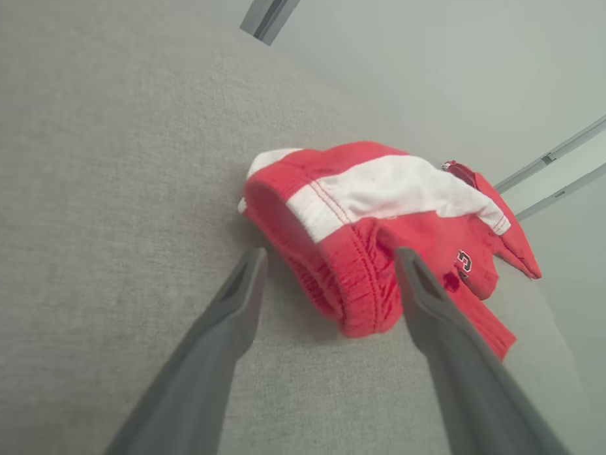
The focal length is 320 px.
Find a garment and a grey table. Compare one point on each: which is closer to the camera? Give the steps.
Garment: pixel (389, 188), depth ≈ 14.8 cm
Grey table: pixel (49, 181), depth ≈ 12.0 cm
Depths: 12.0 < 14.8
Closer: grey table
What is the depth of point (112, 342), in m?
0.111
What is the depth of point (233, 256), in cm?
16.0
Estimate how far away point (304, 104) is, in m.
0.304
